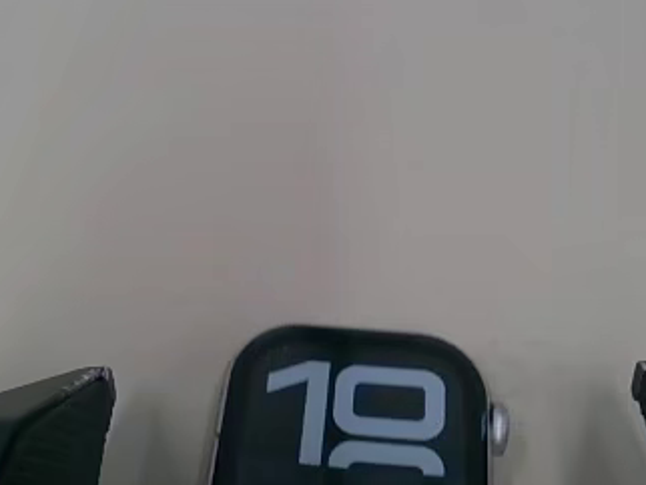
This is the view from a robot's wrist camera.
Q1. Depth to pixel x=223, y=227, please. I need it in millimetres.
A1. Approx. 138 millimetres

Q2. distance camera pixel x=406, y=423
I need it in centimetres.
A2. Approx. 10.3 centimetres

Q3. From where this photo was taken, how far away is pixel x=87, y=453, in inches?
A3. Approx. 3.5 inches

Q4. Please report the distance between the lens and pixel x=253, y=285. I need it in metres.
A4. Approx. 0.131 metres

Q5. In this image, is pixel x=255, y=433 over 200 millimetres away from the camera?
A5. No

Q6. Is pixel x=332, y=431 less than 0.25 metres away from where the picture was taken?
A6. Yes

